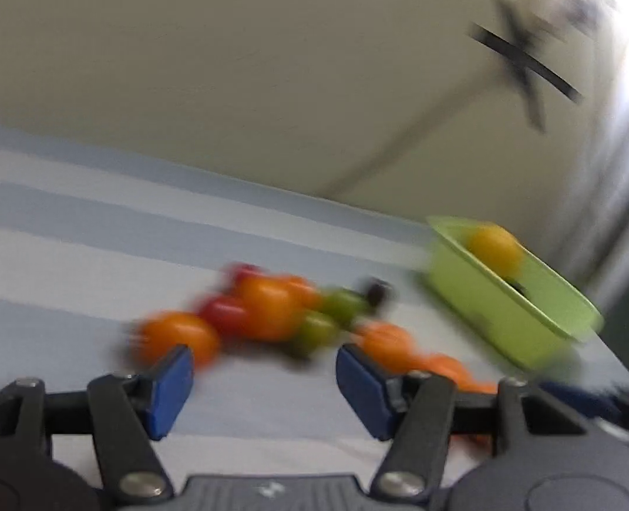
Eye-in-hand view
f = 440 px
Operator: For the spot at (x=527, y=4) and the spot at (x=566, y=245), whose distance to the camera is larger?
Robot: the spot at (x=566, y=245)
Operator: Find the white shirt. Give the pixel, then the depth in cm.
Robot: no white shirt in this image
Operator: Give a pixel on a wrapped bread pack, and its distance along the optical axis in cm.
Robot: not in view
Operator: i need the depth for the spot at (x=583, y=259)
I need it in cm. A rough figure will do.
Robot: roughly 67 cm
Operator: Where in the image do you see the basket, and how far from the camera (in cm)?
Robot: (x=514, y=301), 33 cm
